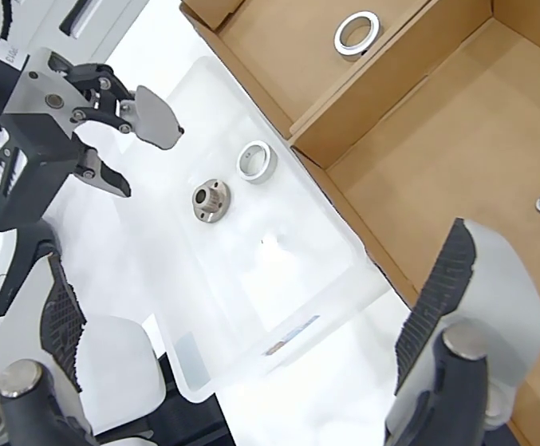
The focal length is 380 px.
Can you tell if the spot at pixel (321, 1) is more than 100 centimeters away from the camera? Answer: no
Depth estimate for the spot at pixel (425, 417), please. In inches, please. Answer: 2.6 inches
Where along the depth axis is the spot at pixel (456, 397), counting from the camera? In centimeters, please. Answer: 6.7 centimeters
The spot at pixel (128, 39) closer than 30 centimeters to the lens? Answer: no
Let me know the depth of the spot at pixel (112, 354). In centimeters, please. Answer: 49.0 centimeters
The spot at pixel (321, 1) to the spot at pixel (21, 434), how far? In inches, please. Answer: 20.0 inches
